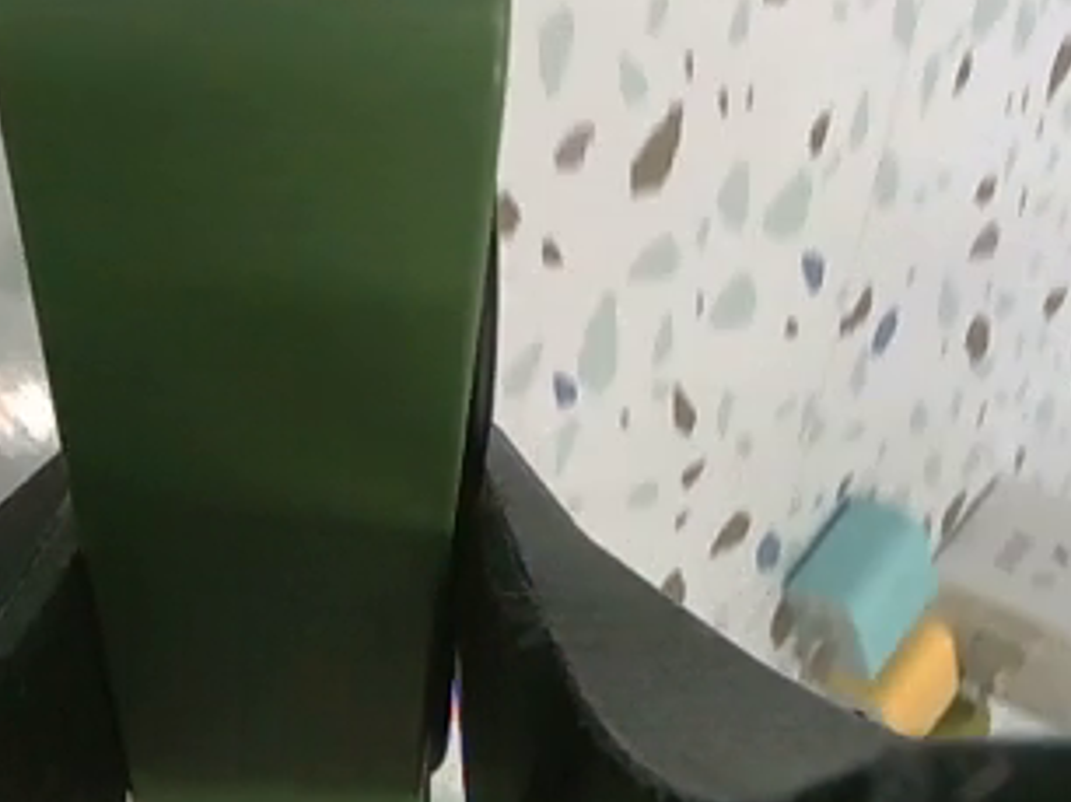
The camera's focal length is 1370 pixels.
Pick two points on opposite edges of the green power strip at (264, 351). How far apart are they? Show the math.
Physical span ≈ 2.8 cm
Endpoints: (47, 351), (470, 351)
Apparent span = 470 - 47 = 423 px
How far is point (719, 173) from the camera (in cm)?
36.0
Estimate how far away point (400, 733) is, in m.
0.12
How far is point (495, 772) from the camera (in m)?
0.10
